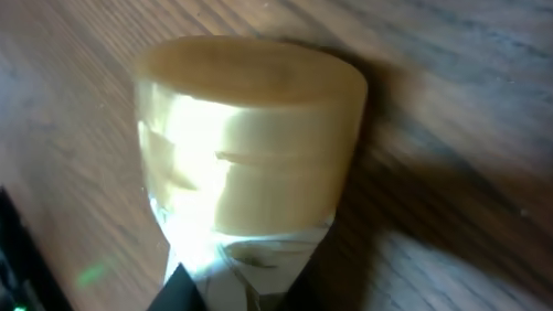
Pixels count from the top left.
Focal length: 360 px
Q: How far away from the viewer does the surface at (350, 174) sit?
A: 10.3 cm
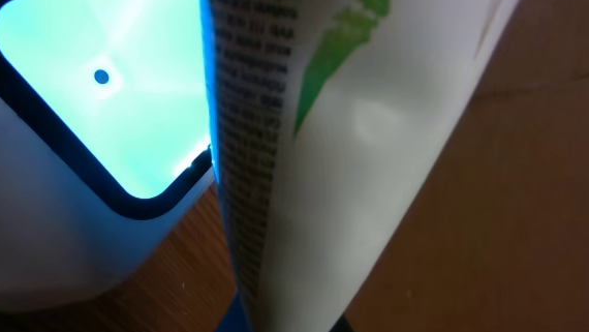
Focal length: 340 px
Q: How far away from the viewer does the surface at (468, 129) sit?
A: 22.3 cm
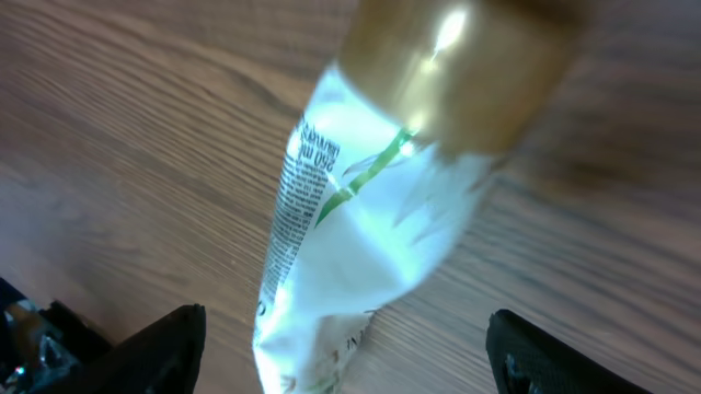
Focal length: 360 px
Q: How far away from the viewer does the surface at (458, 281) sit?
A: 14.1 cm
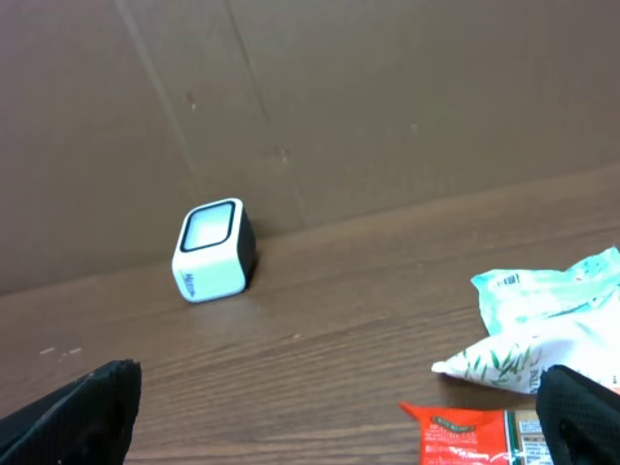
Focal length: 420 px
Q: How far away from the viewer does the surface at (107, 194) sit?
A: 71.5 cm
